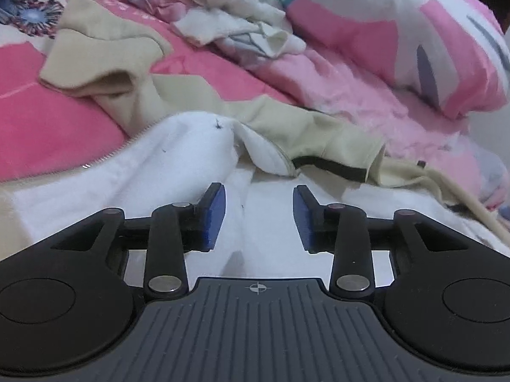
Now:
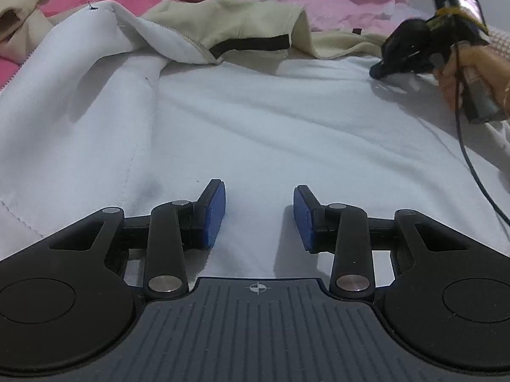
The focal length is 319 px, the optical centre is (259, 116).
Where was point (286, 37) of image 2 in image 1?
[364, 171]
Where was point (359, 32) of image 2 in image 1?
[423, 165]
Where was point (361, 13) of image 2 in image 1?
[427, 142]
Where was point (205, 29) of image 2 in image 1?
[295, 143]
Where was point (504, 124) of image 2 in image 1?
out of view
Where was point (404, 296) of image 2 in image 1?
on the gripper
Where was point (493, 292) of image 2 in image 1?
on the gripper
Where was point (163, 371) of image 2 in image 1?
on the gripper
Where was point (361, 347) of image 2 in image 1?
on the gripper
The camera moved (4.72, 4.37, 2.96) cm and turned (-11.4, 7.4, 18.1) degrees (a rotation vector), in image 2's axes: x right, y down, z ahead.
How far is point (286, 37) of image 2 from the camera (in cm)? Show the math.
Match in image 1: (364, 171)
Lens distortion: too large to triangulate
Depth ≈ 33.1 cm
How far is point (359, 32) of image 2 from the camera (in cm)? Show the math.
Match in image 1: (423, 165)
Lens distortion: too large to triangulate
Depth ≈ 50.6 cm
